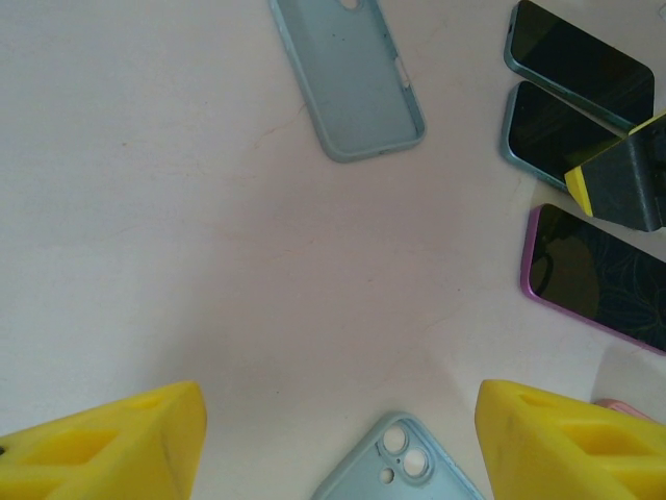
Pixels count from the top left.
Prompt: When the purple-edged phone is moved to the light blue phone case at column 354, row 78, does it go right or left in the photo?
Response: left

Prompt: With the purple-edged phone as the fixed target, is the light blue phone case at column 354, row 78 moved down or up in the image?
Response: down

